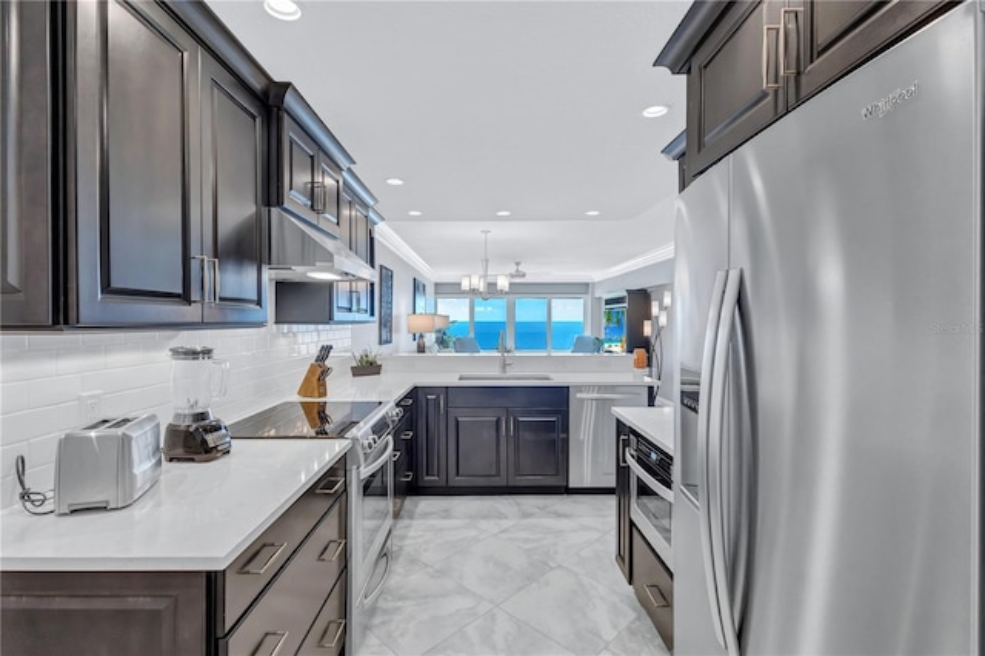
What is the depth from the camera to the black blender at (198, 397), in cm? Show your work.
Edge pixels: (198, 346), (198, 461)
True size across the line of sight ≈ 38.4 cm
Apparent size = 461 − 346 = 115 px
Focal length ≈ 470 px
Distance = focal length × true size / apparent size = 470 × 38.4 / 115 = 156.9 cm
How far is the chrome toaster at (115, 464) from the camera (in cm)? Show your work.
Edge pixels: (55, 462), (162, 462)
True size across the line of sight ≈ 25.5 cm
Apparent size = 162 − 55 = 107 px
Distance = focal length × true size / apparent size = 470 × 25.5 / 107 = 112.0 cm
